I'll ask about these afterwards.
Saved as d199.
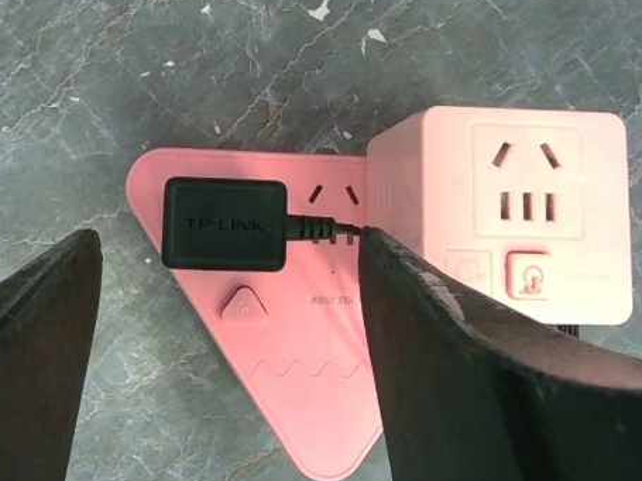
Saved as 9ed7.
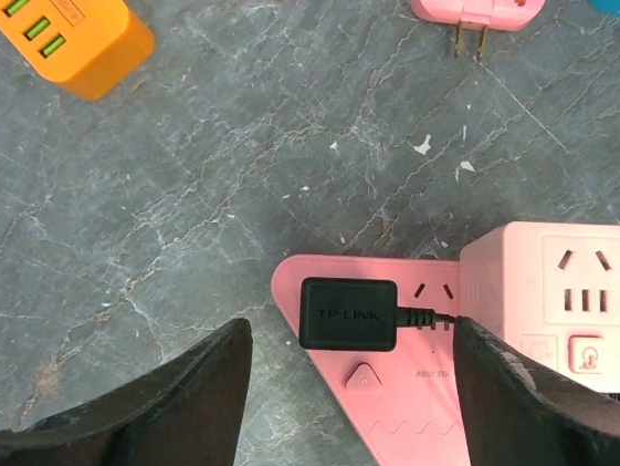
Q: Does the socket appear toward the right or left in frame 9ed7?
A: Right.
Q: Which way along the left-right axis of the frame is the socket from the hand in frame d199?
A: Right.
